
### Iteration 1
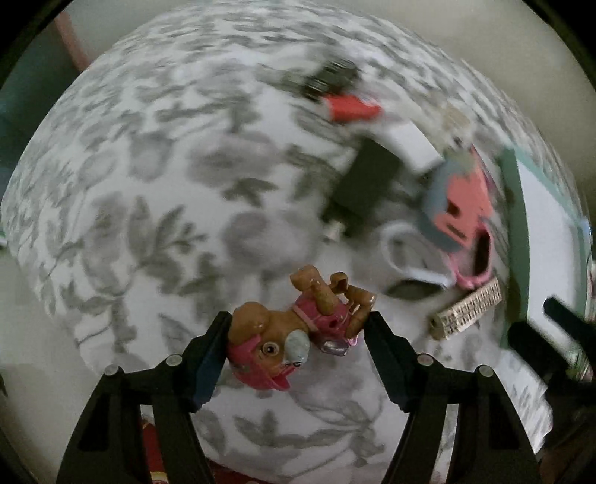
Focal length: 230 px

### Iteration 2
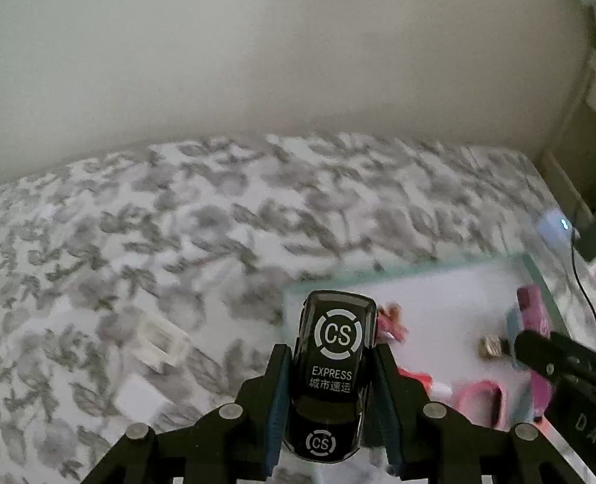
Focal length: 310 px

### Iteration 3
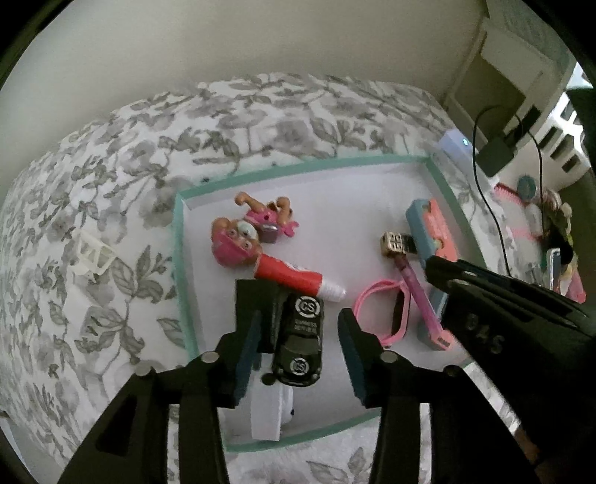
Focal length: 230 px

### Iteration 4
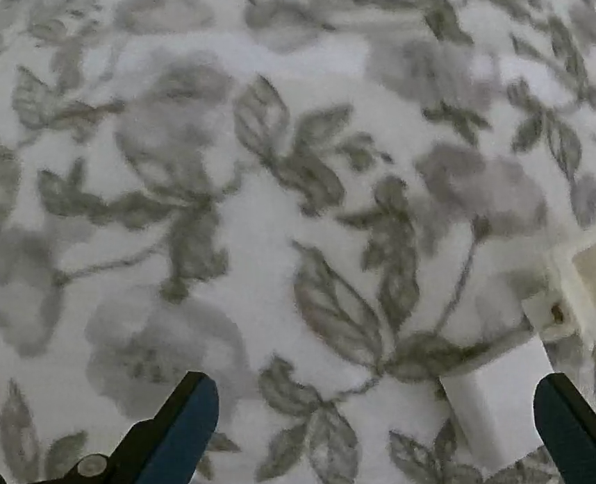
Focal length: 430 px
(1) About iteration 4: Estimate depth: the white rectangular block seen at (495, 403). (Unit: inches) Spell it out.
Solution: Five inches

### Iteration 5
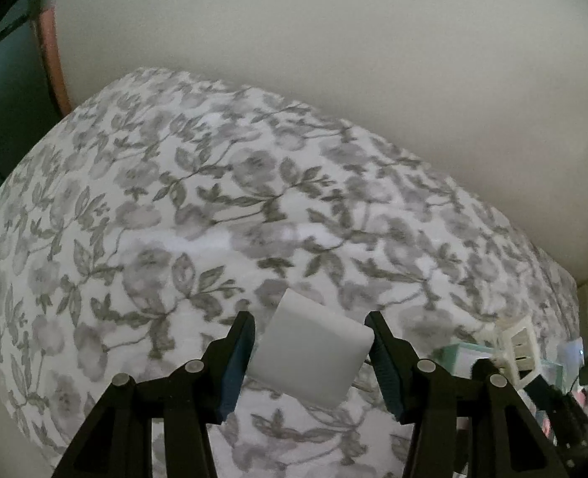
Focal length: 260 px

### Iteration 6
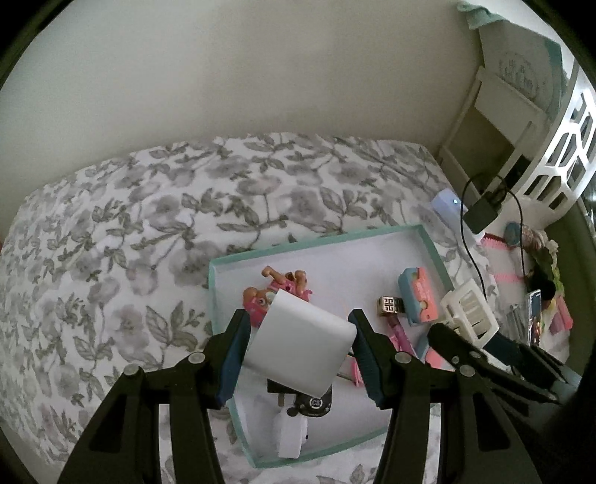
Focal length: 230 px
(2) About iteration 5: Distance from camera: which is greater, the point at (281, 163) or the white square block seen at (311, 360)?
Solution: The point at (281, 163)
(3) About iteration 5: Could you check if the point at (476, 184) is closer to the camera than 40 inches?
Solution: Yes
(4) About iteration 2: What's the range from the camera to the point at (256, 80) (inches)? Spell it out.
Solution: Eighteen inches
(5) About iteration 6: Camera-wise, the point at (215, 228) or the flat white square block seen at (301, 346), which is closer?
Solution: The flat white square block seen at (301, 346)
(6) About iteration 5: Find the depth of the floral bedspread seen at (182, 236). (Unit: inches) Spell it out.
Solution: Ten inches
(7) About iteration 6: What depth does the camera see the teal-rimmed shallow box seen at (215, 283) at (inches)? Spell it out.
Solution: Ten inches
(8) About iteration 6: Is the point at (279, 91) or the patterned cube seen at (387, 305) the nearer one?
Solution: The patterned cube seen at (387, 305)
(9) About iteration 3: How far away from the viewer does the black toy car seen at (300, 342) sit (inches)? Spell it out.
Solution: Six inches
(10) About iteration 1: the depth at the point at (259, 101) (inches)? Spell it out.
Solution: Seven inches
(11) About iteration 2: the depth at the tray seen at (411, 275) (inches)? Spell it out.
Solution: Twelve inches
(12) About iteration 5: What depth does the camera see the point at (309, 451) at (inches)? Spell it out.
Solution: Seven inches
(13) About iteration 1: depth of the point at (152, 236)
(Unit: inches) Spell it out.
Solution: Six inches
